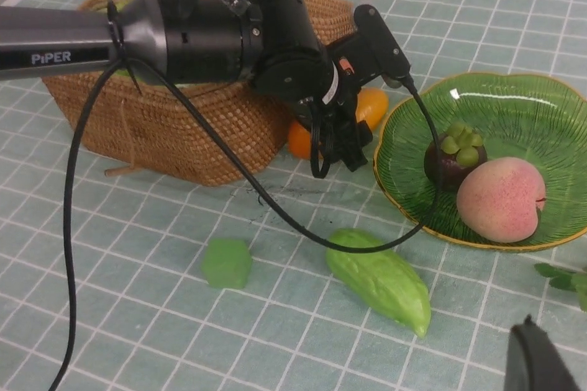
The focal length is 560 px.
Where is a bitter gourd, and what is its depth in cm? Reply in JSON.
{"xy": [376, 274], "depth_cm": 49.3}
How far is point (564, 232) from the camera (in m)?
0.53
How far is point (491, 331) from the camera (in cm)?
49.2
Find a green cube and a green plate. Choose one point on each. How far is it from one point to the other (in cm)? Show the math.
Green cube: pixel (227, 260), depth ≈ 52.7 cm
Green plate: pixel (539, 124), depth ≈ 62.3 cm
Gap across the image ≈ 35.4 cm
Depth gap = 62.3 − 52.7 = 9.6 cm
Distance = √(gap across the image² + depth gap²) = √(35.4² + 9.6²) = 36.7 cm
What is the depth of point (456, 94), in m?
0.64
